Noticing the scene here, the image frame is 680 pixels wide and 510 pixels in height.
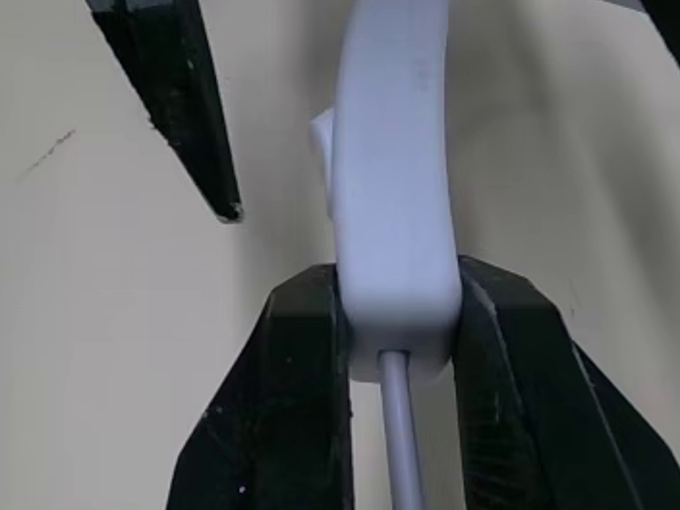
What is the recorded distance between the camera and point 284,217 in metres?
0.18

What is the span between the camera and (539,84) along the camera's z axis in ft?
0.67

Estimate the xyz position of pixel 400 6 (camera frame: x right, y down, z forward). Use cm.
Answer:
(0.8, -3.4, 10.3)

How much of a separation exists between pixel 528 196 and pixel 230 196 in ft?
0.34

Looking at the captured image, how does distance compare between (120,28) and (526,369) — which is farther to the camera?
(120,28)

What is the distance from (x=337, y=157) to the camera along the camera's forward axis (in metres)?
0.09

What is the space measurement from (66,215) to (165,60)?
0.326 feet

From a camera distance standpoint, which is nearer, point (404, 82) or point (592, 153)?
point (404, 82)

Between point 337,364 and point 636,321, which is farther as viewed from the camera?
point 636,321

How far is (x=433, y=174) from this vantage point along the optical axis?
92mm

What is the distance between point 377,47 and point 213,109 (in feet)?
0.08

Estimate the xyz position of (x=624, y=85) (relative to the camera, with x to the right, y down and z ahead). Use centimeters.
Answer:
(7.6, -4.5, 20.4)

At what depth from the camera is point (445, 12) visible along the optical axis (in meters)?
0.10

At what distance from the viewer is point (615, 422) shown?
6.9 cm

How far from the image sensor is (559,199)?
0.19 m

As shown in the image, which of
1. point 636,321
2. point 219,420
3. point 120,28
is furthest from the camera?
point 636,321

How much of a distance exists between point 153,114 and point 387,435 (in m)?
0.05

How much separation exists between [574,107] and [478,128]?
0.03 meters

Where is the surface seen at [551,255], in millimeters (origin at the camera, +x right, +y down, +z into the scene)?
(49, 0, 180)

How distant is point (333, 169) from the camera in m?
0.09

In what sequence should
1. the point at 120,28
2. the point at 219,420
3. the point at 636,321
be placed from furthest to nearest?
1. the point at 636,321
2. the point at 120,28
3. the point at 219,420

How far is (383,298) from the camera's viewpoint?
84mm
